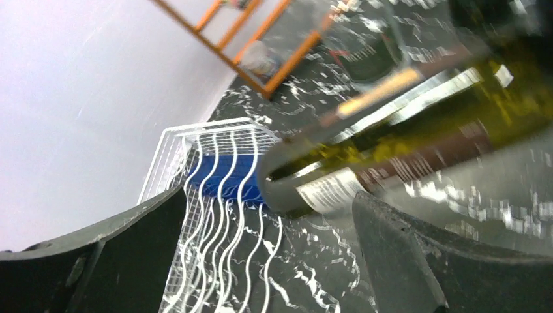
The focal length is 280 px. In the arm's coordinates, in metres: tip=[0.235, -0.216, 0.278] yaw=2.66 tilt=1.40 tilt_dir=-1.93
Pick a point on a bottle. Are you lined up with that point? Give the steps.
Bottle: at (478, 105)
Going straight down, the gripper lands at: (391, 257)
Offset right in the image ≈ 0.108 m
Offset up in the image ≈ 0.050 m
Image right, in the arm's axes = (cos(yaw), sin(yaw)) = (cos(2.66), sin(2.66)) = (-0.886, 0.463)
Image up, in the arm's axes = (-sin(yaw), cos(yaw)) = (-0.463, -0.886)
Move = offset right × image right + offset up × image up = 0.108 × (-0.886, 0.463) + 0.050 × (-0.463, -0.886) = (-0.119, 0.006) m
Target = tip + move = (0.235, -0.216) + (-0.119, 0.006) = (0.116, -0.210) m
Length of the move = √((-0.119)² + 0.006²) = 0.119 m
Lined up (within 0.02 m)? 0.119 ≥ 0.02, so no
